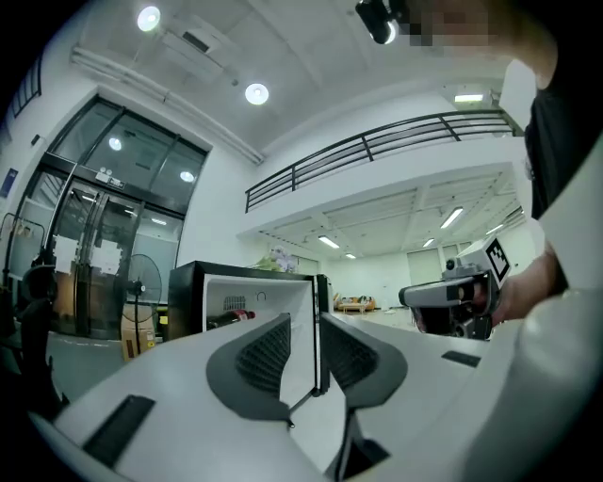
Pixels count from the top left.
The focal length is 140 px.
1. Which is the far one, the surface at (325, 271) or the bottle at pixel (231, 318)?
surface at (325, 271)
2. Given 1 m, is the surface at (186, 140) nearer the camera than that? Answer yes or no.
No.
3. The surface at (382, 213) or the surface at (361, 197), which one's closer?
surface at (361, 197)
